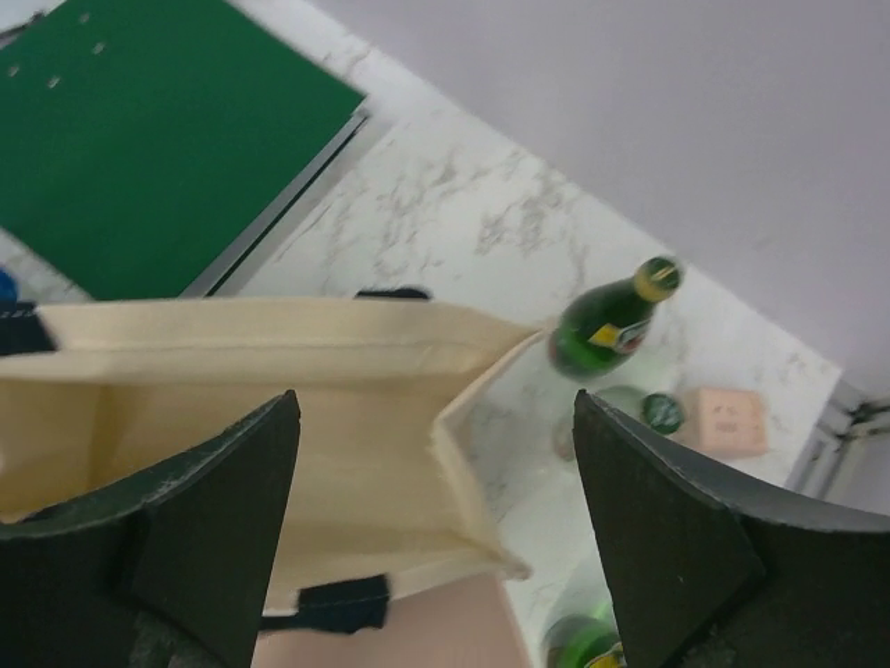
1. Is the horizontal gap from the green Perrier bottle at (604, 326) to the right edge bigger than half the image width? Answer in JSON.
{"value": "no"}
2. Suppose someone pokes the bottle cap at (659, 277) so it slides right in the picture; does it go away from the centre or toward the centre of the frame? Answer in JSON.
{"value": "away from the centre"}
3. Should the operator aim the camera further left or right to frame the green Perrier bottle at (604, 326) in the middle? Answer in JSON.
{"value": "right"}
